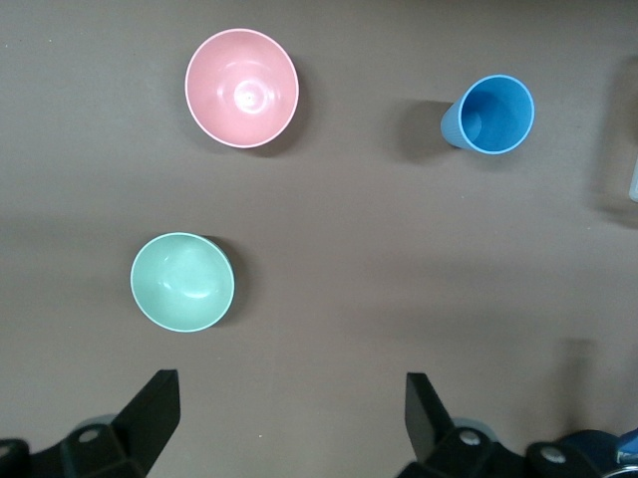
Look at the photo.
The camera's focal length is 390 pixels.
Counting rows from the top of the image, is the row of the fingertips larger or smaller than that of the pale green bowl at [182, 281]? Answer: larger
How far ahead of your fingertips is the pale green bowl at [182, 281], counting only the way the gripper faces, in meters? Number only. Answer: 0.385
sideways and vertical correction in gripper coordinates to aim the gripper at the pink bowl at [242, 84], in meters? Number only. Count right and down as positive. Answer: [-0.088, -0.222]
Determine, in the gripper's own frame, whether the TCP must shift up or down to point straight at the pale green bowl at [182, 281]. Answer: down
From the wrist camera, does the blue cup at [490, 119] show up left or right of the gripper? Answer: right
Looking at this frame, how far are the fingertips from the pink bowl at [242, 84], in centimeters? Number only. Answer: 43.4
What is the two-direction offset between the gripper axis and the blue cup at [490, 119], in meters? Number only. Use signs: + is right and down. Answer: [0.229, -0.174]
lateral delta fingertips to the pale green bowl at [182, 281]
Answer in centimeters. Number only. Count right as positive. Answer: -18.3
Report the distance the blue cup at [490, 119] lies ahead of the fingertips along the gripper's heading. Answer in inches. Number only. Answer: 13.5
